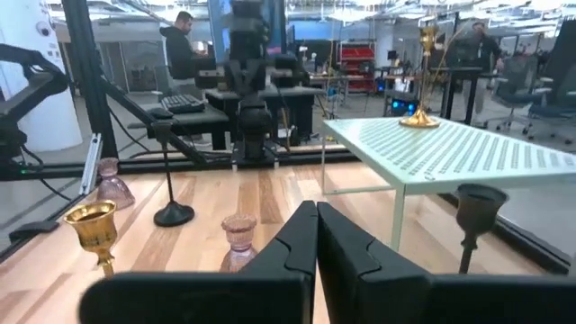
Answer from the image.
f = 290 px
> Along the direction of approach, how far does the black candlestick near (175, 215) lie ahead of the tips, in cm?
34.2 cm
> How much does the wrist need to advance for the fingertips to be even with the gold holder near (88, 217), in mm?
94 mm
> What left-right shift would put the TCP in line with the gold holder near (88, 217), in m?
0.161 m to the left
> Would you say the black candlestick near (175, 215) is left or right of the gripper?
Left
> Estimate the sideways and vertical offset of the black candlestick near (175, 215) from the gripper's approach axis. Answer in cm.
20.7 cm to the left; 20.4 cm down
